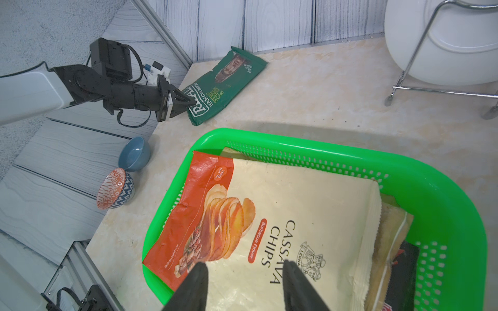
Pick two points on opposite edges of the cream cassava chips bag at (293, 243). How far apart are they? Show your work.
Physical span: about 29.4 cm
Edge pixels: (165, 225), (372, 255)
Span in the image = sqrt((372 - 165)^2 + (255 - 225)^2) = 209 px
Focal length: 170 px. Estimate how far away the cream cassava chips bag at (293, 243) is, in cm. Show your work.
Distance = focal length * physical span / span in the image = 170 * 29.4 / 209 = 23.9 cm
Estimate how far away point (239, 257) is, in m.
0.21
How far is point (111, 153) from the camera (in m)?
0.58
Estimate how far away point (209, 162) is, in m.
0.31
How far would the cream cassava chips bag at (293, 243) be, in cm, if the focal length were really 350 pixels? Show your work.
Distance = focal length * physical span / span in the image = 350 * 29.4 / 209 = 49.2 cm
